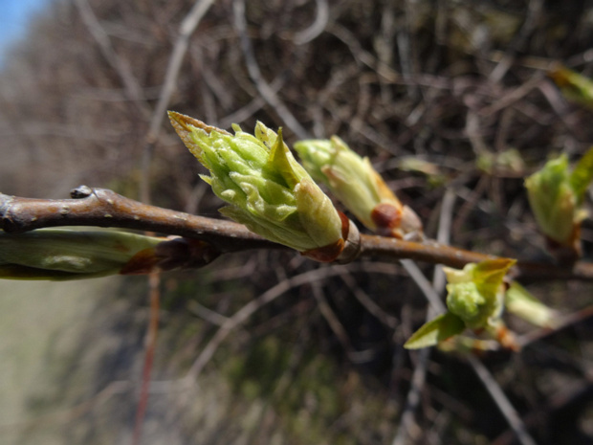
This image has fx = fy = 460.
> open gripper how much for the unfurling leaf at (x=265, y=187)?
Maybe 0.8 centimeters.
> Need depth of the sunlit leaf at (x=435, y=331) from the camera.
I'd say 5.5 centimeters.
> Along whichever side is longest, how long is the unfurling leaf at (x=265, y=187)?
Maybe 2.1 centimeters.
